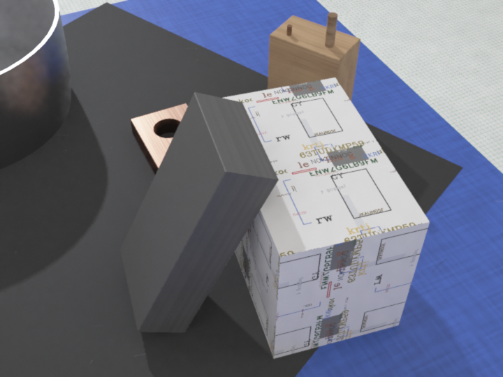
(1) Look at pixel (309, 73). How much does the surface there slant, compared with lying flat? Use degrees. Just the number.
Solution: 90
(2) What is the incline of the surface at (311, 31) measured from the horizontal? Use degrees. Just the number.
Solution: 0
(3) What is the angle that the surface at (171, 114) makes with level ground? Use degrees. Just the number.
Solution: 0
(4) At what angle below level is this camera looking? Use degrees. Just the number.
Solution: 46
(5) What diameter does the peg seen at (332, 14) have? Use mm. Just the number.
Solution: 8
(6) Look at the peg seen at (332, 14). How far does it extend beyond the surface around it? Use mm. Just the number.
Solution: 27
